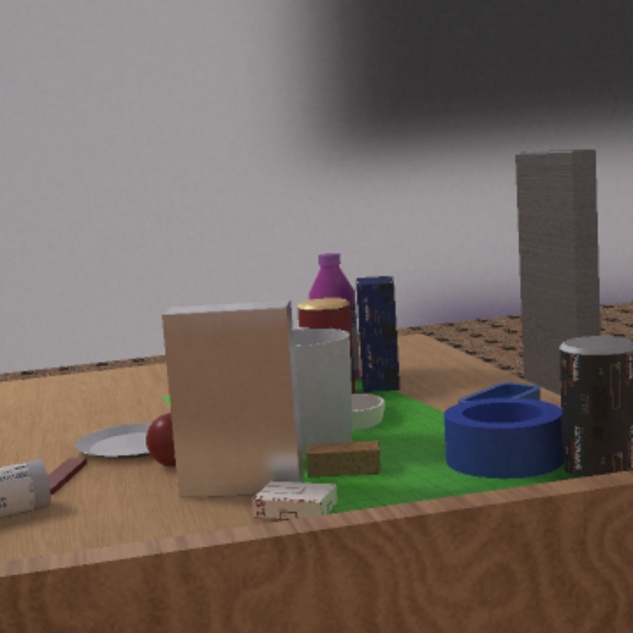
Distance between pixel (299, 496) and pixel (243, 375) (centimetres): 12.3
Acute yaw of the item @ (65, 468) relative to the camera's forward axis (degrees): 8
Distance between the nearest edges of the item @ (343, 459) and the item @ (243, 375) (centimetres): 0.7
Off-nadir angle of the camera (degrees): 81
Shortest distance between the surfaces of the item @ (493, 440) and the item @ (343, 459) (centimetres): 6.4
